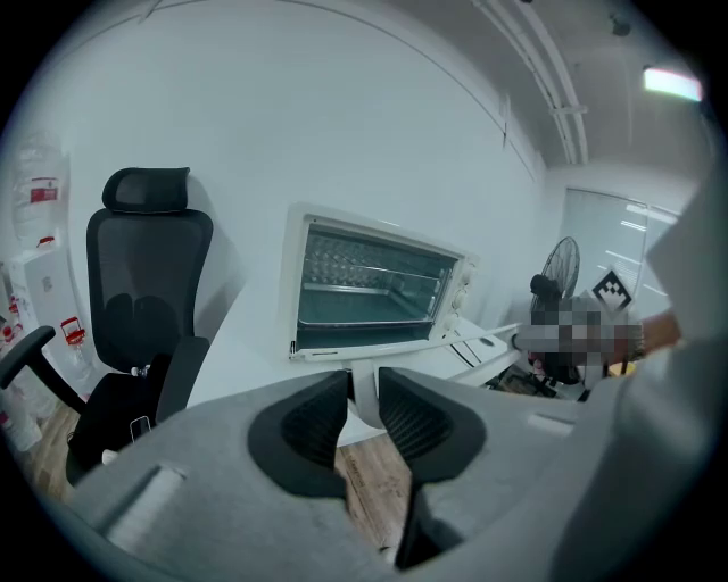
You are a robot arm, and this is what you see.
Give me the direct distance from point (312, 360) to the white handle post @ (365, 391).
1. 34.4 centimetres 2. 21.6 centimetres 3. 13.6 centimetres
2
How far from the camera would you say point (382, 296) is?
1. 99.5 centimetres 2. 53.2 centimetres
2
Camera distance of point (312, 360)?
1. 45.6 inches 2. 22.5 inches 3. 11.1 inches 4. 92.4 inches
3
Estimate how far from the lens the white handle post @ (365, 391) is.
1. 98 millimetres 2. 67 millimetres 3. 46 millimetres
1
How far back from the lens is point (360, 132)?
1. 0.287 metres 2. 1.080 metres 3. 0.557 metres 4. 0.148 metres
3
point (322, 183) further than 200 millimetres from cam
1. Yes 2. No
1
